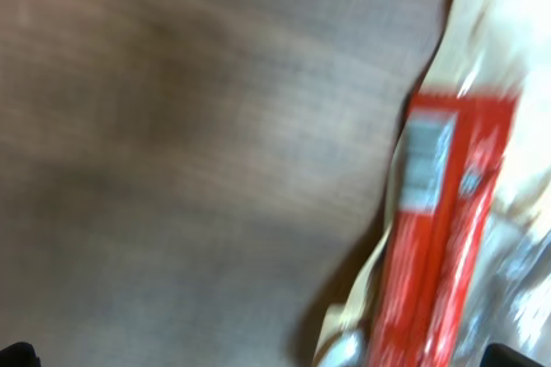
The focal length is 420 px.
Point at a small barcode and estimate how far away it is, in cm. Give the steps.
Position in the image: (428, 128)
Opposite edges: (411, 211), (432, 112)
Span in pixels = sqrt((432 - 411)^2 + (211 - 112)^2) = 101 px
Real span: about 3.5 cm
Distance from the camera = focal length * real span / span in pixels = 420 * 3.5 / 101 = 14.6 cm
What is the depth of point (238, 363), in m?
0.181
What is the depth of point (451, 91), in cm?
14.4
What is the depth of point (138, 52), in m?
0.147
